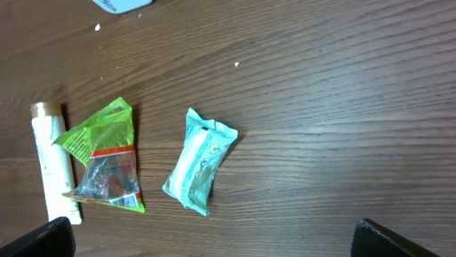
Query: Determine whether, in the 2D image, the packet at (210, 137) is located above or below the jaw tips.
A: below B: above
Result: B
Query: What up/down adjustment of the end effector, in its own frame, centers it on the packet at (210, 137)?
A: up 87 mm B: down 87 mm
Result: B
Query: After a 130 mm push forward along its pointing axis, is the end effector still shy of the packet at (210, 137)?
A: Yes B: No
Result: A
